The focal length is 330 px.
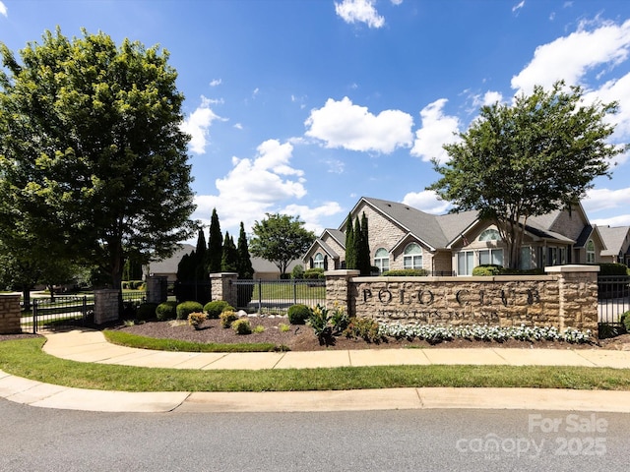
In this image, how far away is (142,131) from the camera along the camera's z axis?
14.7 m

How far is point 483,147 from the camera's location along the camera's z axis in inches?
689

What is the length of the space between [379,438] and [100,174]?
48.9ft

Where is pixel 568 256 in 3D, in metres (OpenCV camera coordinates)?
(18.15, 1.44, 23.53)

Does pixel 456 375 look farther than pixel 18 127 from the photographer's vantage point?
No

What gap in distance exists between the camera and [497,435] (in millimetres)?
4027

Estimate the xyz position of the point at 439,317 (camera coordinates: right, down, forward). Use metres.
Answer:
(3.71, 2.42, 9.80)

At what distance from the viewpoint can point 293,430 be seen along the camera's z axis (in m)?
4.31

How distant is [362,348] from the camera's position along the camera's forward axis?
8727 millimetres

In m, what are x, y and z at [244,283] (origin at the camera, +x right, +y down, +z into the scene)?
(-3.05, 2.07, 14.26)

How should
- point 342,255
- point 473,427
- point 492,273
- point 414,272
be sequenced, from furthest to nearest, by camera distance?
point 342,255 > point 414,272 > point 492,273 > point 473,427

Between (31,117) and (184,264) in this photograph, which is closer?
(31,117)

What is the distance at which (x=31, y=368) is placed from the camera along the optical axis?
24.2 ft

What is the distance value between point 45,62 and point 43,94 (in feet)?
5.61

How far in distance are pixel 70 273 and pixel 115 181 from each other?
17889 mm

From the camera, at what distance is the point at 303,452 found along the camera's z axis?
148 inches

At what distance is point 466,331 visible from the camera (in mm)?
9117

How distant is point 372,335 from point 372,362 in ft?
6.14

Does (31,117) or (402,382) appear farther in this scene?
(31,117)

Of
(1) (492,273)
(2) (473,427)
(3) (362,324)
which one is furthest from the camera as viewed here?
(1) (492,273)

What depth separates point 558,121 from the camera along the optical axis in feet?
53.4

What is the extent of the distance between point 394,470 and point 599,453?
2.32 m

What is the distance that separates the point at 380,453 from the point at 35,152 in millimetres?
16935
